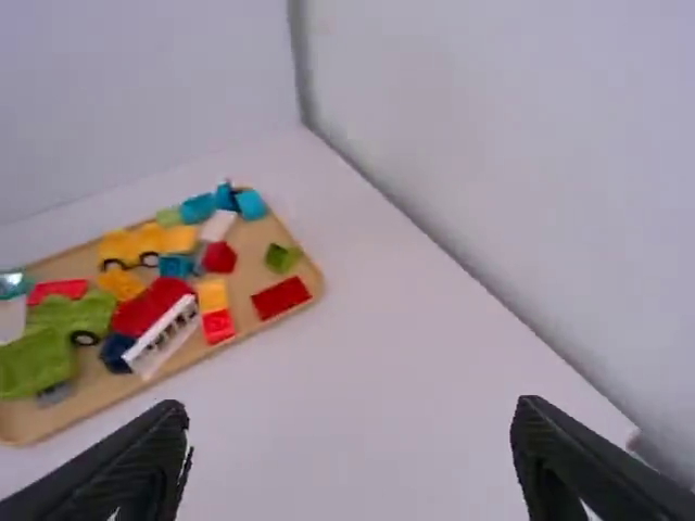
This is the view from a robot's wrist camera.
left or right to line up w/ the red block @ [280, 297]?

Left, no doubt.

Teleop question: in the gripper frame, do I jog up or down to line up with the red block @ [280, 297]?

You'd move down.

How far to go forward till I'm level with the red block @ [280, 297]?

The red block @ [280, 297]: 14.8 inches.

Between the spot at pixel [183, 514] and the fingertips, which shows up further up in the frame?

The fingertips are further up in the frame.

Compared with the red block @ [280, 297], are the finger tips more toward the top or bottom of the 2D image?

The finger tips are nearer the bottom of the 2D image than the red block @ [280, 297].

